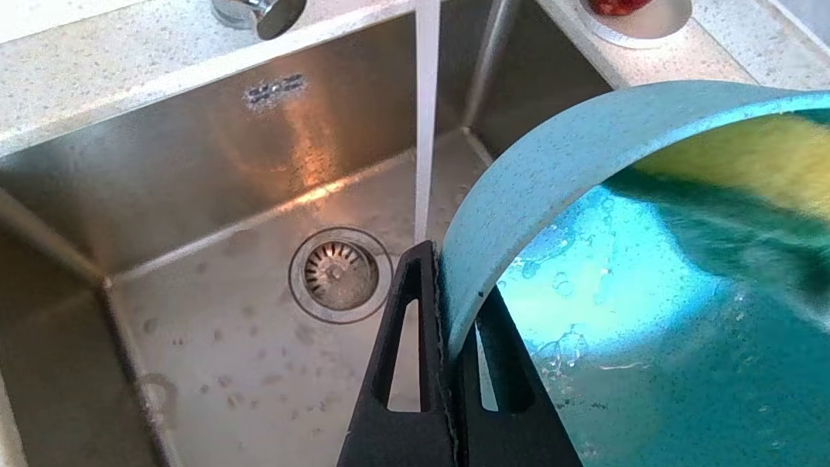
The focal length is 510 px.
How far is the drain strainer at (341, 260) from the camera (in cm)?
61.2
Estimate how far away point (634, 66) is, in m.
0.45
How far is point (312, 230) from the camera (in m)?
0.59
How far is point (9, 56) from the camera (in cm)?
39.8
